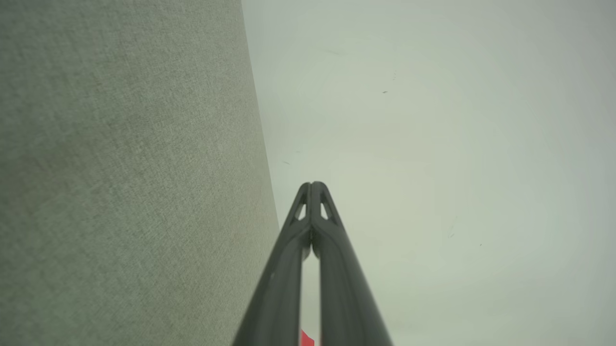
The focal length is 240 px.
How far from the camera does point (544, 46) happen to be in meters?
0.426

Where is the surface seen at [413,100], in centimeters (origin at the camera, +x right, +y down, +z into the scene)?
(22.3, -17.2, 48.8)

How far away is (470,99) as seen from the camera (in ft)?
1.566

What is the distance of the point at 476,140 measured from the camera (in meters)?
0.510

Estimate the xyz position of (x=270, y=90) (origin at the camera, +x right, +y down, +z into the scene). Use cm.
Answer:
(-8.1, -19.9, 50.7)

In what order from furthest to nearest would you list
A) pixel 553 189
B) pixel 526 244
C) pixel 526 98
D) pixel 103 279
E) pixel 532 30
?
pixel 526 244 → pixel 553 189 → pixel 526 98 → pixel 532 30 → pixel 103 279

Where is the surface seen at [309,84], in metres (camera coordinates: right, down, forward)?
(0.005, -0.209, 0.499)

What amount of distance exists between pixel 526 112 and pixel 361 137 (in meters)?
0.351

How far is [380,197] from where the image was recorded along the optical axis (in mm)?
588

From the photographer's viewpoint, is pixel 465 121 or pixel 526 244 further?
pixel 526 244

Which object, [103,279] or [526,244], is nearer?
[103,279]

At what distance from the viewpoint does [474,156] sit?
1.724 feet

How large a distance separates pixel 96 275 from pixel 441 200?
643mm

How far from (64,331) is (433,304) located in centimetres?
87.2

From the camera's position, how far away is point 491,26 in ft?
1.398

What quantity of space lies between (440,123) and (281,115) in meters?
0.348

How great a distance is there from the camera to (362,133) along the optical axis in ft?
1.724

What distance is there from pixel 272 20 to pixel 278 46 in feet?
0.159

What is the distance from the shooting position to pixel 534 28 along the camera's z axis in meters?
0.418

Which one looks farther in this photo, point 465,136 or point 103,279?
point 465,136

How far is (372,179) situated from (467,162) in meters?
0.221

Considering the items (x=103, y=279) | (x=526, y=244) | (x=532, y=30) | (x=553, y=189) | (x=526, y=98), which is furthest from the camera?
(x=526, y=244)

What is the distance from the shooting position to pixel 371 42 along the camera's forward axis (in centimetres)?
46.1
